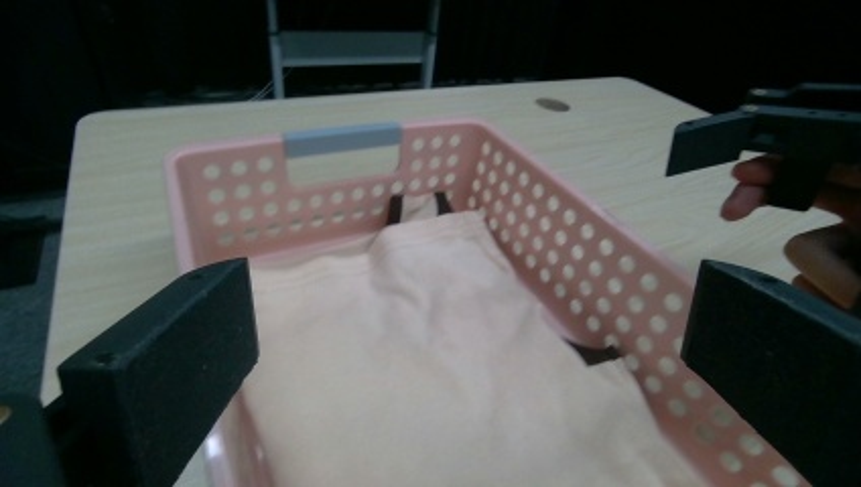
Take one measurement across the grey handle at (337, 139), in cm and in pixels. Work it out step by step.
True size ≈ 7.7 cm
Endpoints: (285, 145), (400, 133)
Size in pixels = √((400 - 285)² + (145 - 133)²) = 116 px
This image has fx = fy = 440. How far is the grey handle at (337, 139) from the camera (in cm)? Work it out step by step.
Distance = focal length · true size / size in pixels = 440 · 7.7 / 116 = 29.2 cm
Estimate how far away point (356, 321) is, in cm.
26.2
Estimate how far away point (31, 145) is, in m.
1.236
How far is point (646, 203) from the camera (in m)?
0.431
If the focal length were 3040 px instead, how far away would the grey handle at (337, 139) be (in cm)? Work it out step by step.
Distance = focal length · true size / size in pixels = 3040 · 7.7 / 116 = 201.8 cm
